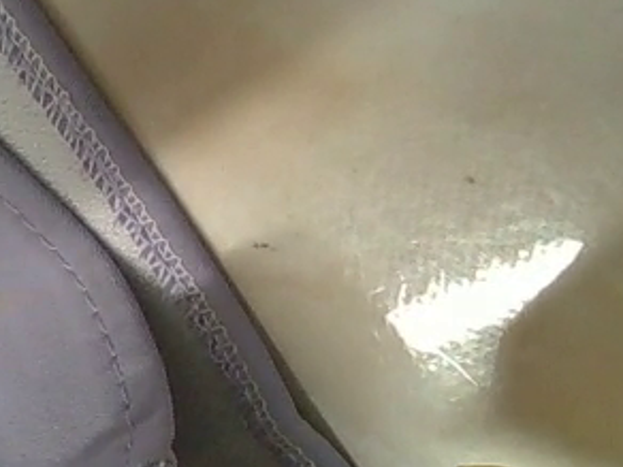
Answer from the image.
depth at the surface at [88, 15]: 3.7 inches
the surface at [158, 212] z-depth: 4.2 inches
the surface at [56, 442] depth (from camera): 4.2 inches
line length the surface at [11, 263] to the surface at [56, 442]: 1.0 inches
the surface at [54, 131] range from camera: 4.1 inches
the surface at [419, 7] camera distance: 3.2 inches
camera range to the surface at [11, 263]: 4.1 inches
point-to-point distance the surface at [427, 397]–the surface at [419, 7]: 1.9 inches
